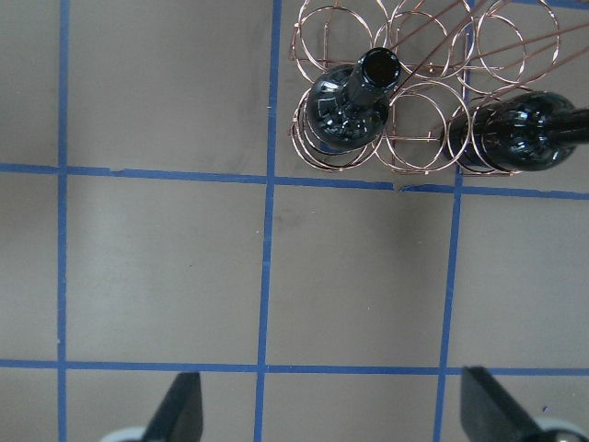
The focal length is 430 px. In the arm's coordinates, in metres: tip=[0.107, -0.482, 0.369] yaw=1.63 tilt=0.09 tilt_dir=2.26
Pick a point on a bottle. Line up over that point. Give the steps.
Bottle: at (348, 100)
Spot straight below the gripper: (285, 255)
Gap right in the image ≈ 0.042 m
Gap up in the image ≈ 0.144 m
Image right, in the arm's axes = (cos(yaw), sin(yaw)) = (cos(1.63), sin(1.63)) = (-0.059, 0.998)
Image up, in the arm's axes = (-sin(yaw), cos(yaw)) = (-0.998, -0.059)
Move = gap right × image right + gap up × image up = 0.042 × (-0.059, 0.998) + 0.144 × (-0.998, -0.059) = (-0.146, 0.033) m
Target = tip + move = (0.107, -0.482) + (-0.146, 0.033) = (-0.039, -0.449) m
Length of the move = √((-0.146)² + 0.033²) = 0.150 m
Already lined up (within 0.02 m)? 0.150 ≥ 0.02, so no
